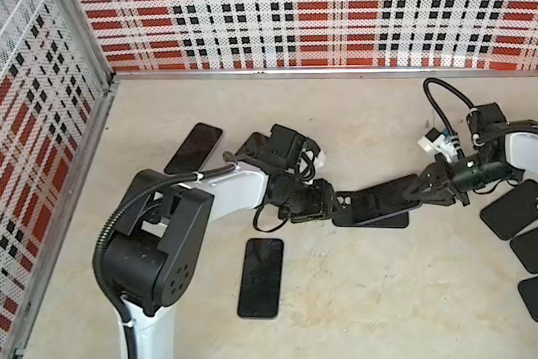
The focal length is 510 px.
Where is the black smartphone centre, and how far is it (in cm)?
(259, 297), 88.3 cm
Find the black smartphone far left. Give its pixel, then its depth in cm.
(202, 139), 111.7 cm
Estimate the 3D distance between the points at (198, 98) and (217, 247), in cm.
39.8
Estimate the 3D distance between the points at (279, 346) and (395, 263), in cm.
25.2
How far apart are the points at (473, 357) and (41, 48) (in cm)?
98.7
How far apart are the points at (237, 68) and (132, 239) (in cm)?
79.3
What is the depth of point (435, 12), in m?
1.172
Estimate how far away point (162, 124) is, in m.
1.147
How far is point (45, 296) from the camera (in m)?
0.900
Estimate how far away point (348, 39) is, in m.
1.241
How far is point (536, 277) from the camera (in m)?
0.906
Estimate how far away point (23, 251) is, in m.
0.944
